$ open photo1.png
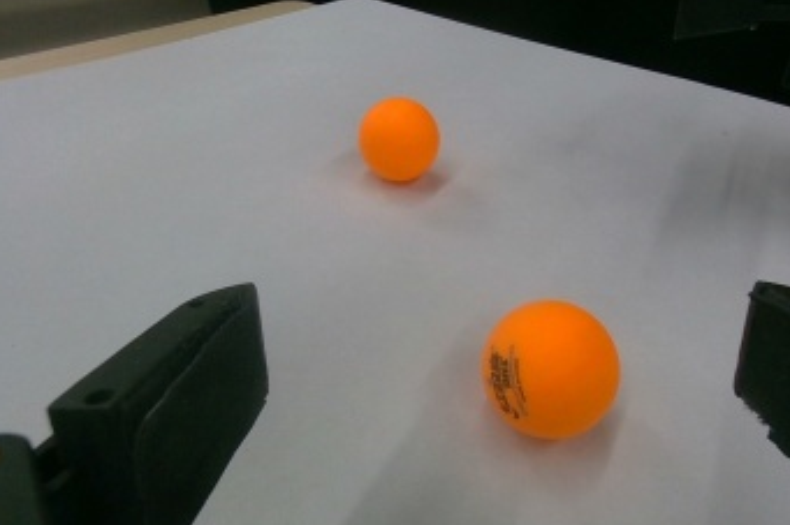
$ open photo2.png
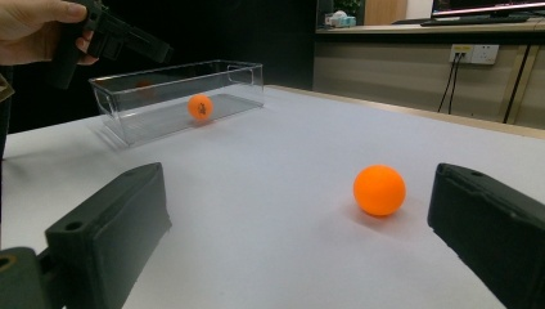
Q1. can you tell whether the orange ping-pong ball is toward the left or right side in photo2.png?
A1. right

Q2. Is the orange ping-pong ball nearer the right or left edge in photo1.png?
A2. right

